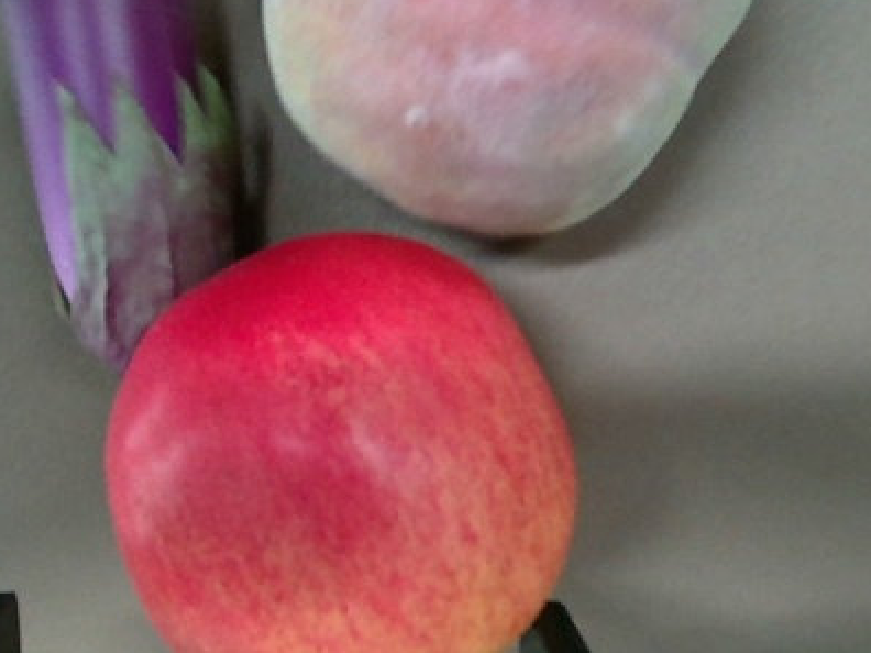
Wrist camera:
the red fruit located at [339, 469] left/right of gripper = right
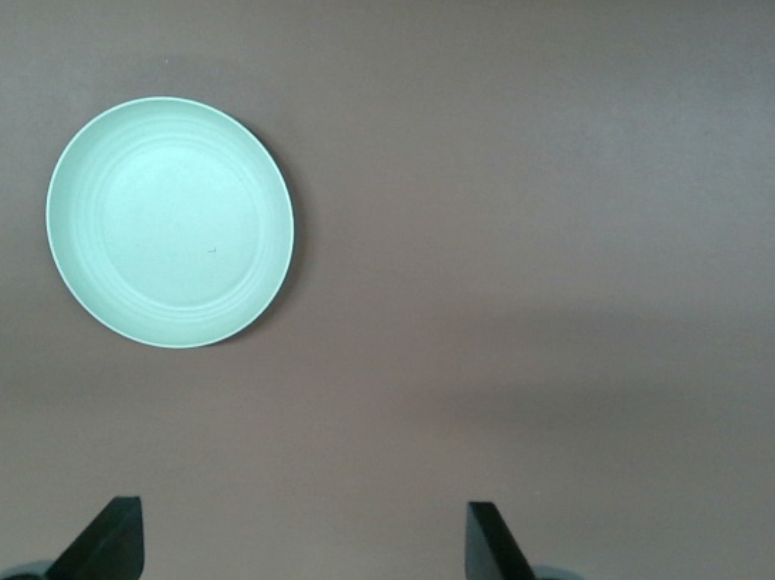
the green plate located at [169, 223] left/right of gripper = left
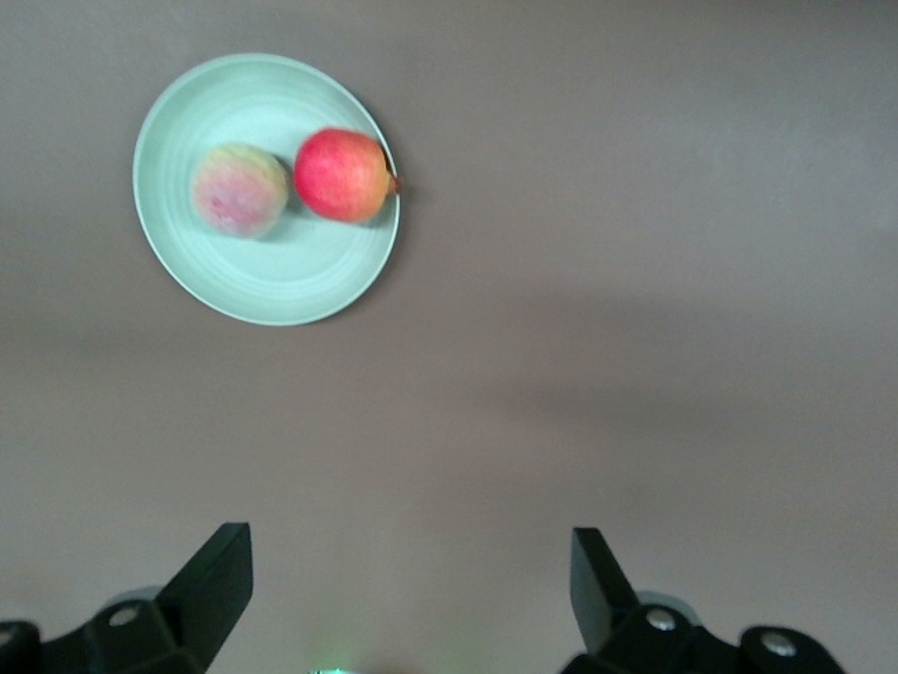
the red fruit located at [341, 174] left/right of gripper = left
